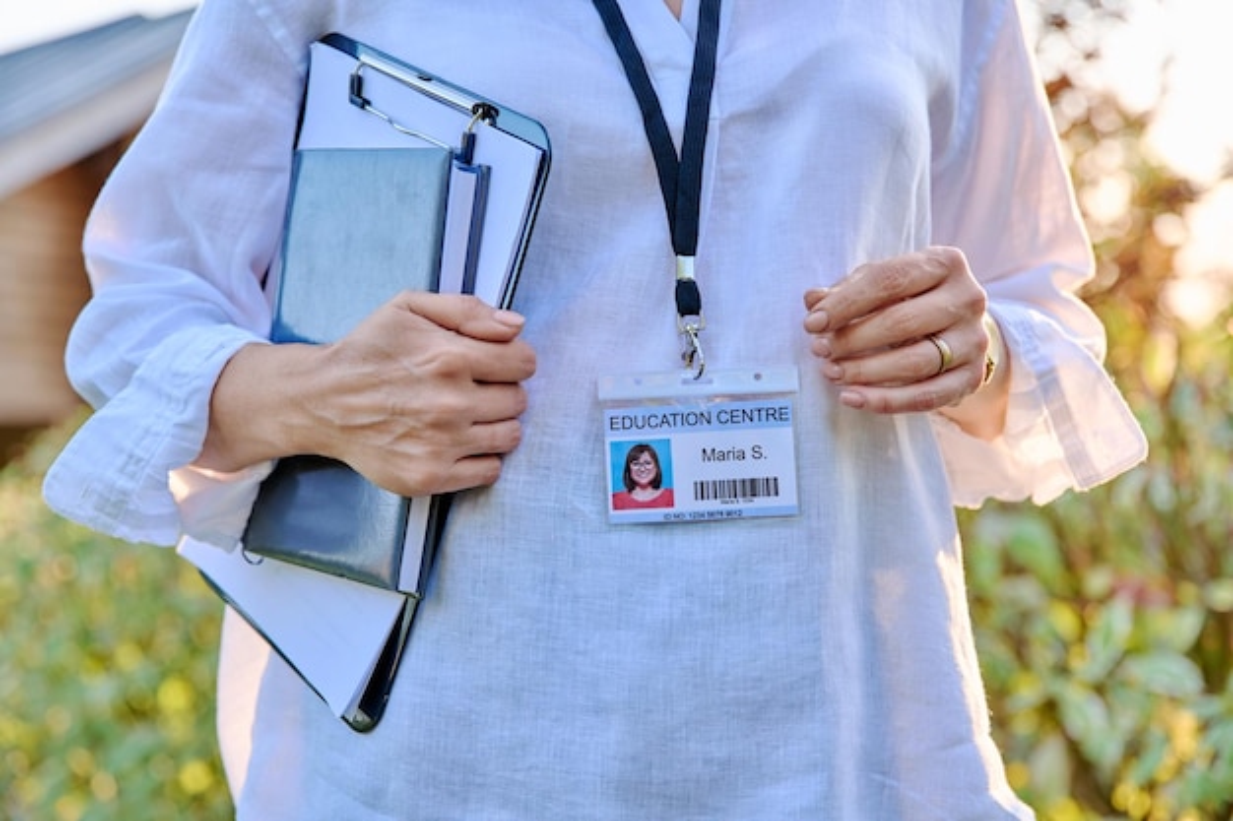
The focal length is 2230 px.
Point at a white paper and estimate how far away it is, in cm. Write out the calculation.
Pixel: (440, 130)
Opposite edges: (312, 63), (526, 223)
Apparent size = √((526 − 312)² + (223 − 63)²) = 267 px
Real size ≈ 13.1 cm
Depth = focal length × real size / apparent size = 2230 × 13.1 / 267 = 109.4 cm
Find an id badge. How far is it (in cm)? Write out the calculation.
Pixel: (700, 445)
Opposite edges: (605, 451), (794, 440)
Apparent size = √((794 − 605)² + (451 − 440)²) = 189 px
Real size ≈ 9.0 cm
Depth = focal length × real size / apparent size = 2230 × 9.0 / 189 = 106.2 cm
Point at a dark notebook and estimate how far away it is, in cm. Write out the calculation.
Pixel: (324, 302)
Opposite edges: (339, 573), (367, 152)
Apparent size = √((367 − 339)² + (573 − 152)²) = 422 px
Real size ≈ 20.8 cm
Depth = focal length × real size / apparent size = 2230 × 20.8 / 422 = 109.9 cm
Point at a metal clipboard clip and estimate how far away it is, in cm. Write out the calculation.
Pixel: (430, 91)
Opposite edges: (351, 75), (493, 123)
Apparent size = √((493 − 351)² + (123 − 75)²) = 150 px
Real size ≈ 7.2 cm
Depth = focal length × real size / apparent size = 2230 × 7.2 / 150 = 107.0 cm
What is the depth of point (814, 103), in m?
1.103
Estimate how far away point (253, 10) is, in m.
1.145
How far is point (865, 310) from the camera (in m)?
1.061
